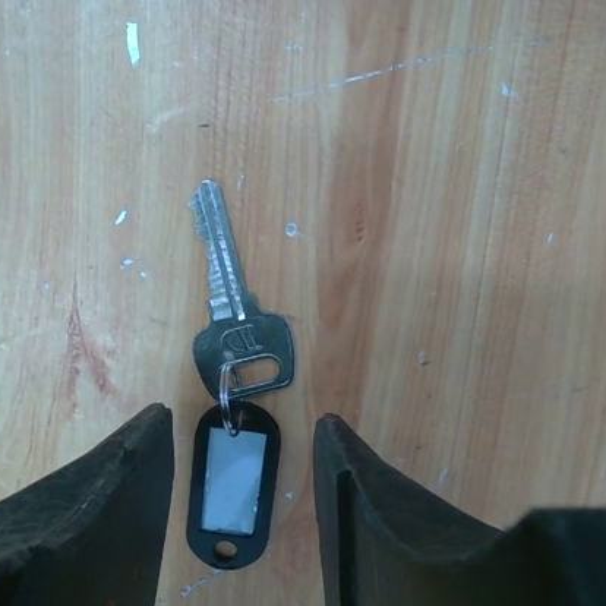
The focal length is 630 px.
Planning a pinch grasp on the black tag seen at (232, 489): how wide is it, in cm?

Roughly 2.2 cm.

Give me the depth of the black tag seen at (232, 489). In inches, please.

It's 6.5 in away.

